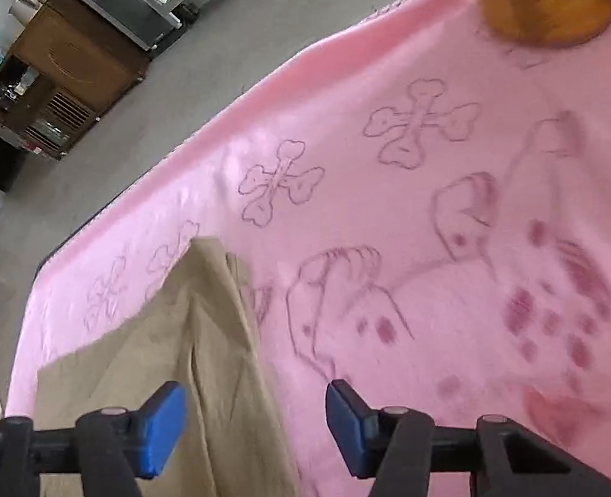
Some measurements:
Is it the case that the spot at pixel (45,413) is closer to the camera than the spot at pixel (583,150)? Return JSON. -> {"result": false}
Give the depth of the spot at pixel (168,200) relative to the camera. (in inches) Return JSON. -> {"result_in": 15.0}
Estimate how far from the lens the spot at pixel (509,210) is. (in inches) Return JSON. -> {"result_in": 7.6}
